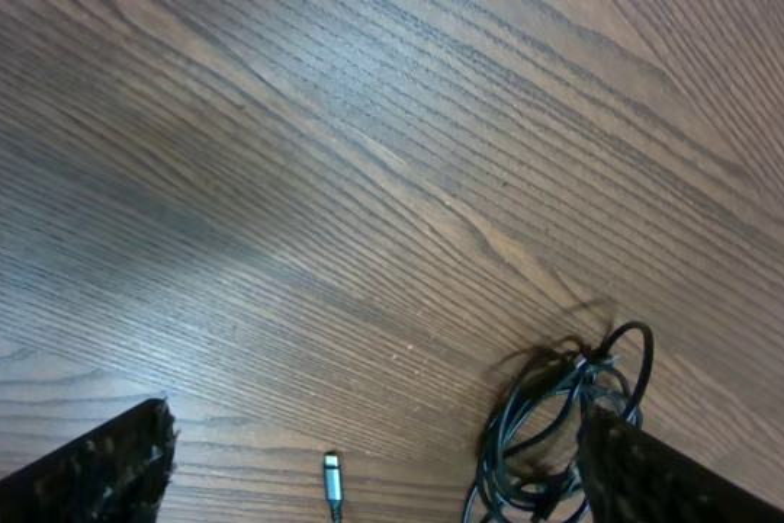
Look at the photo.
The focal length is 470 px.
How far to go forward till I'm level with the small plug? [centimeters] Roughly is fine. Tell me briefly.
Close to 14 cm.
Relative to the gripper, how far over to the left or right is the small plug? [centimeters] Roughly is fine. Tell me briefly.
For the small plug: 3 cm left.
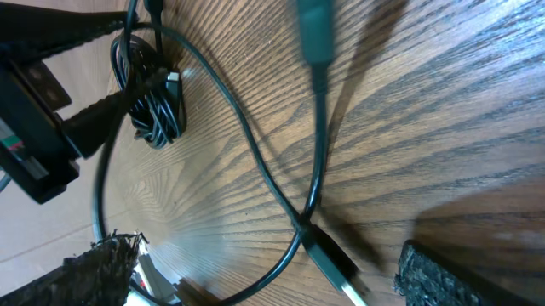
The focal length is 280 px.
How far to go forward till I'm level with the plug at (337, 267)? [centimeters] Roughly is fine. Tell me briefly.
Close to 2 cm.
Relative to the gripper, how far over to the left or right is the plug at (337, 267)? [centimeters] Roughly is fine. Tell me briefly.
For the plug at (337, 267): 3 cm right.
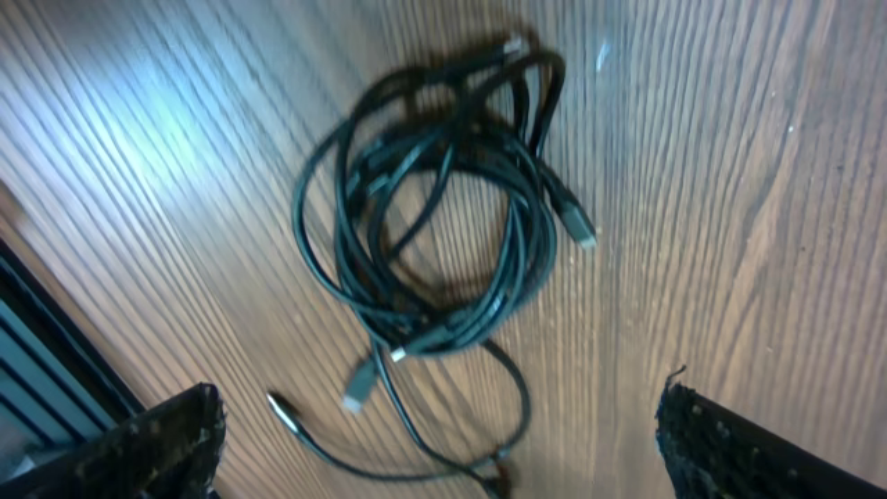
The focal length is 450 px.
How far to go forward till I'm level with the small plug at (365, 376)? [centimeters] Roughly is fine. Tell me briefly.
Close to 14 cm.
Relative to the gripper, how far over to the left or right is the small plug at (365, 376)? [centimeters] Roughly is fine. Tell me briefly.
For the small plug at (365, 376): 5 cm left.
